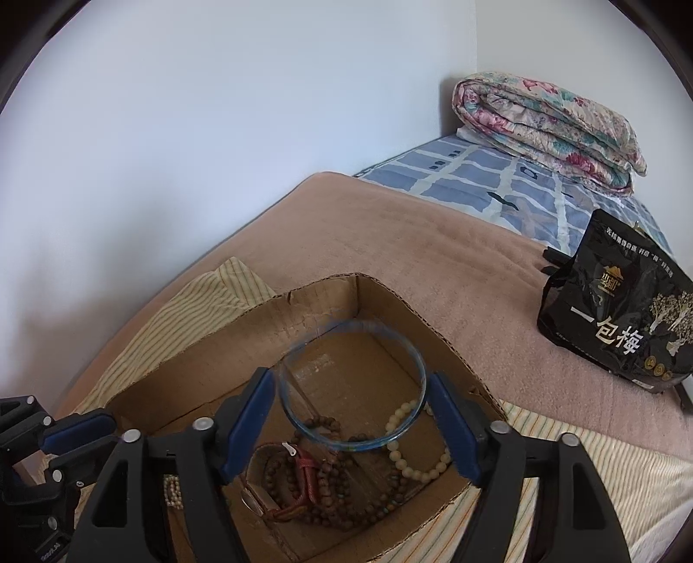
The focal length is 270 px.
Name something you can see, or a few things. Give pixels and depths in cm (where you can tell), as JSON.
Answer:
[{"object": "pink-brown blanket", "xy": [412, 233], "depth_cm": 35.2}, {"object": "clear blue-tinted bangle", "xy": [353, 386]}, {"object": "black snack pouch", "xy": [624, 311]}, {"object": "cream bead bracelet", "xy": [416, 446]}, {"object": "leather strap bracelet", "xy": [303, 472]}, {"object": "small pearl string", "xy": [172, 491]}]

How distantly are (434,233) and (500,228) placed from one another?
0.386 ft

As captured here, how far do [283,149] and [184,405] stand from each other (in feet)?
1.32

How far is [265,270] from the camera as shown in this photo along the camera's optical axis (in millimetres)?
315

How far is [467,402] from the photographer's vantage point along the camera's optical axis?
0.09 meters

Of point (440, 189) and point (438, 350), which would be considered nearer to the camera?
point (438, 350)

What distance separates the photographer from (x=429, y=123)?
28.42 inches

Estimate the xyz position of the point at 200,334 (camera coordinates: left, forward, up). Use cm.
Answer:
(15.8, 25.1, -3.6)

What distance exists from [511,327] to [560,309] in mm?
58

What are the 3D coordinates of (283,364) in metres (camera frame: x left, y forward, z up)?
(0.056, 0.220, -0.055)

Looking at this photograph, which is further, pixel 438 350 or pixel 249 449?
pixel 438 350

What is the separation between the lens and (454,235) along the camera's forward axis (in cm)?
34.7

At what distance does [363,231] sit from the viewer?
36.0 centimetres

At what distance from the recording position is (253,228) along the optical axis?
38.2 centimetres

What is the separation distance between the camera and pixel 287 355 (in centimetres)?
22.5

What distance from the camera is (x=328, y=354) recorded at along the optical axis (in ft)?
0.74

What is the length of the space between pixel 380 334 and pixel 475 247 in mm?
204

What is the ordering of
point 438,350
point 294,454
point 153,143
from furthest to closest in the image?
point 153,143, point 438,350, point 294,454
